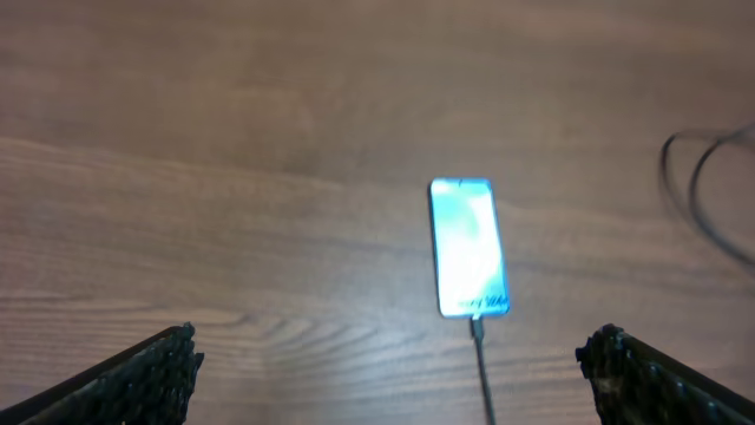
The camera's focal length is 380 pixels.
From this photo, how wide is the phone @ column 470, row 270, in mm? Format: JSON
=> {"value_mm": 76}
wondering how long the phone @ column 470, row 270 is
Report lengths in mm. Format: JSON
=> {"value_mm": 161}
